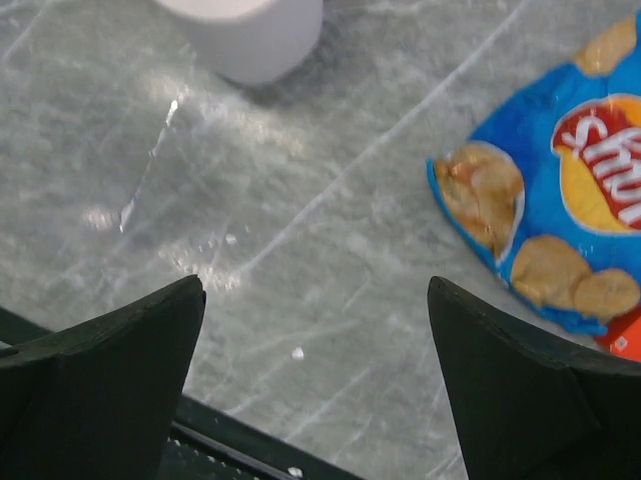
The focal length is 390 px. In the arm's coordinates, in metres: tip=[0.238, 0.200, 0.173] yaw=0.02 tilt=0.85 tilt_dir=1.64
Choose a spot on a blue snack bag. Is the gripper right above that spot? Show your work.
Blue snack bag: pixel (539, 190)
Where the gripper would land: (333, 256)
Gap right in the picture ≈ 0.146 m
Gap up in the picture ≈ 0.050 m
Picture right, in the arm's axes = (cos(yaw), sin(yaw)) = (cos(0.02), sin(0.02)) = (1.000, 0.020)
Picture up, in the arm's axes = (-sin(yaw), cos(yaw)) = (-0.020, 1.000)
Move = gap right · picture right + gap up · picture up = 0.146 · (1.000, 0.020) + 0.050 · (-0.020, 1.000) = (0.145, 0.053) m
Goal = tip + move = (0.238, 0.200) + (0.145, 0.053) = (0.383, 0.253) m
Length of the move = √(0.145² + 0.053²) = 0.154 m
Lined up (within 0.02 m)? 0.154 ≥ 0.02, so no
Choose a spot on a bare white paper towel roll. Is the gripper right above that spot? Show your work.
Bare white paper towel roll: pixel (252, 42)
Where the gripper would land: (333, 256)
Gap right in the picture ≈ -0.046 m
Gap up in the picture ≈ 0.135 m
Picture right, in the arm's axes = (cos(yaw), sin(yaw)) = (cos(0.02), sin(0.02)) = (1.000, 0.020)
Picture up, in the arm's axes = (-sin(yaw), cos(yaw)) = (-0.020, 1.000)
Move = gap right · picture right + gap up · picture up = -0.046 · (1.000, 0.020) + 0.135 · (-0.020, 1.000) = (-0.049, 0.134) m
Goal = tip + move = (0.238, 0.200) + (-0.049, 0.134) = (0.189, 0.334) m
Length of the move = √((-0.049)² + 0.134²) = 0.143 m
Lined up (within 0.02 m)? 0.143 ≥ 0.02, so no
